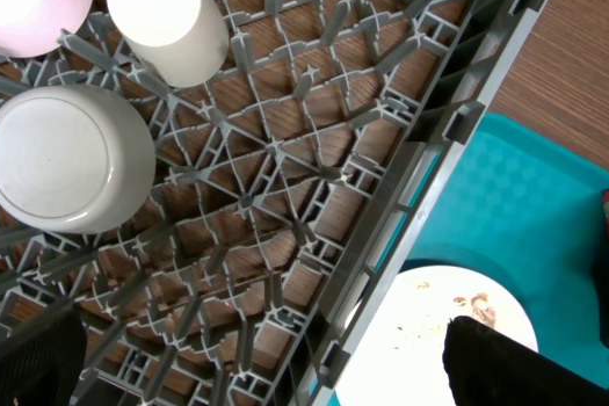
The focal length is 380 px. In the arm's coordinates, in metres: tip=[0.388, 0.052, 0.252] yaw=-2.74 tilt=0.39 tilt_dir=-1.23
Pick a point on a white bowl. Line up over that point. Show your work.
White bowl: at (69, 146)
Where the gripper would land: (259, 215)
Offset right in the picture: about -0.127 m
Offset up in the picture: about 0.056 m
Picture right, in the arm's axes = (cos(yaw), sin(yaw)) = (cos(-2.74), sin(-2.74)) = (-0.920, -0.391)
Picture up, in the arm's axes = (-sin(yaw), cos(yaw)) = (0.391, -0.920)
Move = offset right * picture right + offset up * picture up = -0.127 * (-0.920, -0.391) + 0.056 * (0.391, -0.920) = (0.139, -0.002) m
Target = tip + move = (0.388, 0.052) + (0.139, -0.002) = (0.527, 0.050) m
Length of the move = sqrt(0.139^2 + (-0.002)^2) = 0.139 m
Lined up to begin with (within 0.02 m)? 0.139 >= 0.02, so no
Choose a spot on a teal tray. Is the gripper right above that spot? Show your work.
Teal tray: at (514, 226)
Where the gripper would land: (259, 215)
Offset right in the picture: about 0.241 m
Offset up in the picture: about -0.009 m
Picture right, in the arm's axes = (cos(yaw), sin(yaw)) = (cos(-2.74), sin(-2.74)) = (-0.920, -0.391)
Picture up, in the arm's axes = (-sin(yaw), cos(yaw)) = (0.391, -0.920)
Move = offset right * picture right + offset up * picture up = 0.241 * (-0.920, -0.391) + (-0.009) * (0.391, -0.920) = (-0.225, -0.086) m
Target = tip + move = (0.388, 0.052) + (-0.225, -0.086) = (0.163, -0.034) m
Length of the move = sqrt((-0.225)^2 + (-0.086)^2) = 0.241 m
Lined up (within 0.02 m)? 0.241 >= 0.02, so no
